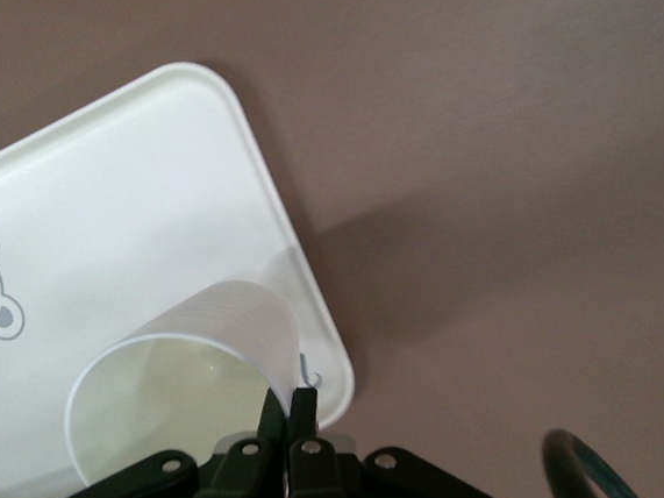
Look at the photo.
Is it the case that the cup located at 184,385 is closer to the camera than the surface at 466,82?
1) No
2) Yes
2) Yes
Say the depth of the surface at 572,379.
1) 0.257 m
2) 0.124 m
1) 0.257 m
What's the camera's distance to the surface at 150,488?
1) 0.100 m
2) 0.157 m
1) 0.100 m
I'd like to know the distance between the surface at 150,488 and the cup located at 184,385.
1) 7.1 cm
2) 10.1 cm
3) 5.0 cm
2) 10.1 cm
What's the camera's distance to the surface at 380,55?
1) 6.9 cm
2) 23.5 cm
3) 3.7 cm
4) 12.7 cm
2) 23.5 cm
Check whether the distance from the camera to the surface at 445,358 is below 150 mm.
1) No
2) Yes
1) No
